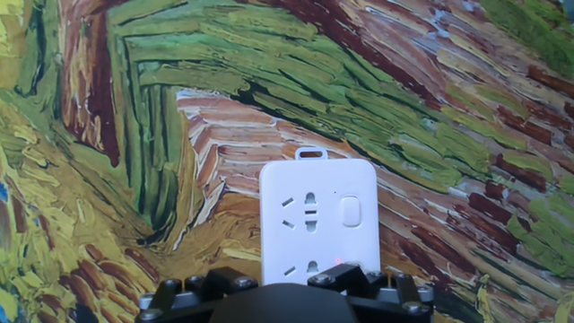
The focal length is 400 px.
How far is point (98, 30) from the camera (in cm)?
25.6
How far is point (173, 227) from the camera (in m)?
0.26
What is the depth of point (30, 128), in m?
0.25
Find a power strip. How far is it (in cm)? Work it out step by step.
Pixel: (317, 189)
Edges: (261, 217), (377, 213)
Size in pixels = sqrt((377 - 261)**2 + (217 - 213)**2) = 116 px
Actual size ~ 7.1 cm
Depth = focal length * actual size / size in pixels = 400 * 7.1 / 116 = 24.5 cm
